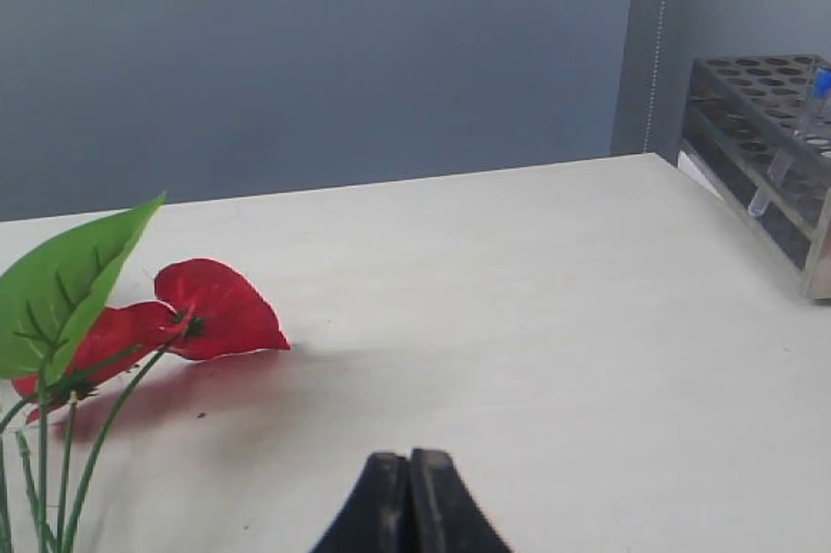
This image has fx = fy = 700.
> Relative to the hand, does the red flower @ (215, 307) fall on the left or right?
left
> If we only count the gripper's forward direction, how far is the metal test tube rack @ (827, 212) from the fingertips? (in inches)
roughly 13.7 inches
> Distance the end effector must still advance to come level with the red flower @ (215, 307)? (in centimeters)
roughly 27.8 centimeters
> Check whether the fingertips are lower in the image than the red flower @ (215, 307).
yes
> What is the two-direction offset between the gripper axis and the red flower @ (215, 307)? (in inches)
left 4.3 inches, down 2.6 inches
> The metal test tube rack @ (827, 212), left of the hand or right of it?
right
